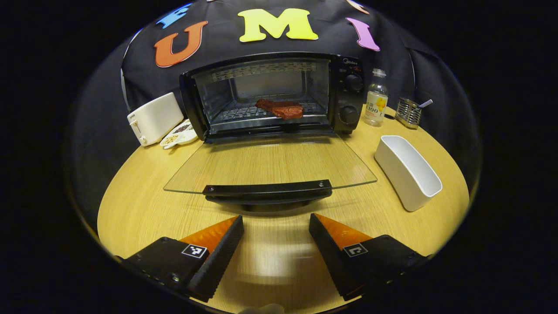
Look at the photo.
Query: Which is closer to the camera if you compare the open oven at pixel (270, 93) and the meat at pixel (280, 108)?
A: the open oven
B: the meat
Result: B
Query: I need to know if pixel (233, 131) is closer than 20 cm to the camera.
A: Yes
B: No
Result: B
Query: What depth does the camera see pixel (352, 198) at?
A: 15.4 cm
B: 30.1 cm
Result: A
